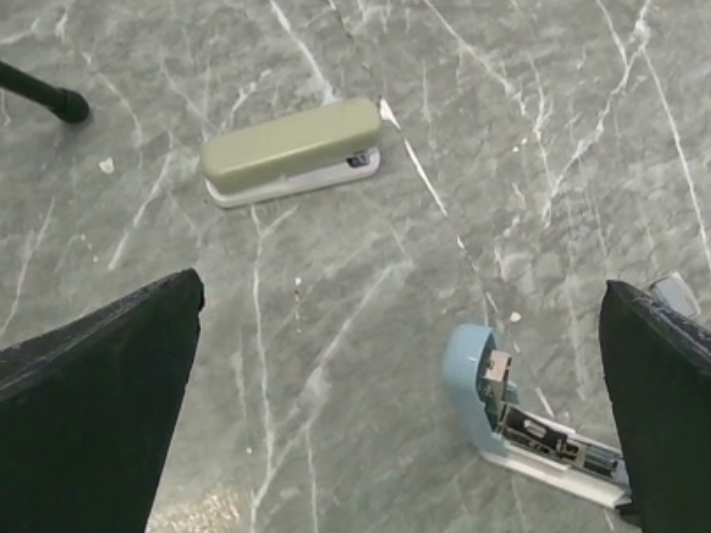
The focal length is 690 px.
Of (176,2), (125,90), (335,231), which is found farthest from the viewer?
(176,2)

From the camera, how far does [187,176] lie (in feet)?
1.39

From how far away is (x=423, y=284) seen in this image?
406 millimetres

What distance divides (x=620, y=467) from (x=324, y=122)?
0.819 feet

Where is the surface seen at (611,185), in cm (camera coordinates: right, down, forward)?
(17.3, -5.4, 44.9)

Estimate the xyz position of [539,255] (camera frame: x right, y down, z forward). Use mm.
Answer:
(115, -7, 421)

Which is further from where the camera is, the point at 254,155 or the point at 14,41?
the point at 14,41

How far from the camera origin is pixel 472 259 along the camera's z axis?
1.365 ft

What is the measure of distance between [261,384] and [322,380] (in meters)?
0.03

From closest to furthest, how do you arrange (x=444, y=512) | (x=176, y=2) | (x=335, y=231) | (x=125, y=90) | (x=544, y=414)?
(x=444, y=512)
(x=544, y=414)
(x=335, y=231)
(x=125, y=90)
(x=176, y=2)

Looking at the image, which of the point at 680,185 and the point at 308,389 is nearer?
the point at 308,389

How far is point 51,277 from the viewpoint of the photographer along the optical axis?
1.277ft

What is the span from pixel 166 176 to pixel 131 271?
6.4cm

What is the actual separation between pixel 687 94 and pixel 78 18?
17.27 inches

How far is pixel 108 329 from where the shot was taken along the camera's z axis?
0.11m

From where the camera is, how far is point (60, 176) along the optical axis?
0.42 meters

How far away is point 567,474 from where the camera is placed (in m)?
0.36

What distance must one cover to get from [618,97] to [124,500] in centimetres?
46.0

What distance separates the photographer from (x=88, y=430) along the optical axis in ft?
0.35

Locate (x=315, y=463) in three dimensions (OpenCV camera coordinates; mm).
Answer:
(-19, 99, 359)

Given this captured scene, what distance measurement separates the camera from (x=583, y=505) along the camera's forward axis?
0.36 m

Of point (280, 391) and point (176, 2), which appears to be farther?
point (176, 2)

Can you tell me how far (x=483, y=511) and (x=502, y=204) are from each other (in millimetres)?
184
